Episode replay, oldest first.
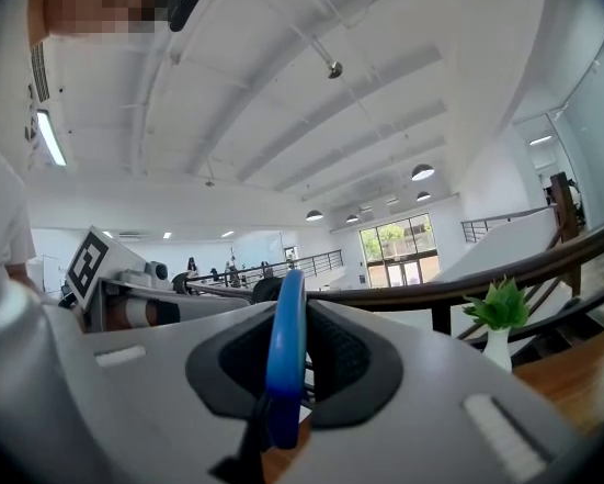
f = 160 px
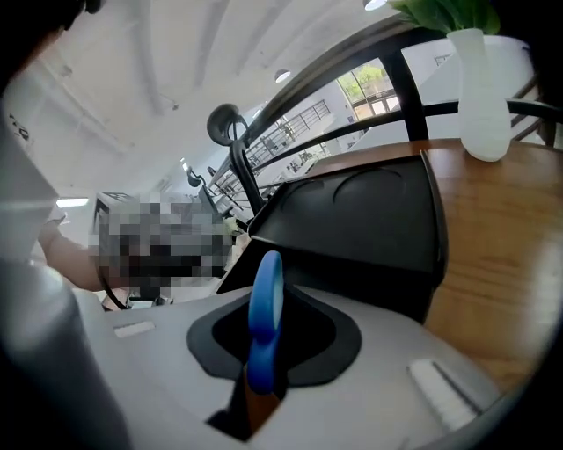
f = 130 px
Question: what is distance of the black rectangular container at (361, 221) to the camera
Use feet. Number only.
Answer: 0.4

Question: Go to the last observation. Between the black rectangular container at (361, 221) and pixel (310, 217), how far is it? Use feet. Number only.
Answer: 0.2

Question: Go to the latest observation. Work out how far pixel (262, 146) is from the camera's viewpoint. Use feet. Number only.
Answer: 16.5

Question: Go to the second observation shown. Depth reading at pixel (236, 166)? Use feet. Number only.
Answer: 1.3

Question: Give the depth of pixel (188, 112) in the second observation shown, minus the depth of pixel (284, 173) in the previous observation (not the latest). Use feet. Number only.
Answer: -6.7

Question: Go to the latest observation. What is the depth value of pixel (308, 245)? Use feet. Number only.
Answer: 0.5

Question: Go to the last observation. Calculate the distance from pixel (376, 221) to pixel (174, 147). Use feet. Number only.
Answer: 15.9

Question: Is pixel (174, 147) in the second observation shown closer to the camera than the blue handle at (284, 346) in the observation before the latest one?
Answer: Nope

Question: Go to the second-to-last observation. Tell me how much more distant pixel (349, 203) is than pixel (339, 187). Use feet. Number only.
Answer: 3.6

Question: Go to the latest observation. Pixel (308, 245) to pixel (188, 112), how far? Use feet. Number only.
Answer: 16.0

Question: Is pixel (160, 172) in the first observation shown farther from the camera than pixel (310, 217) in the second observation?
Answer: Yep

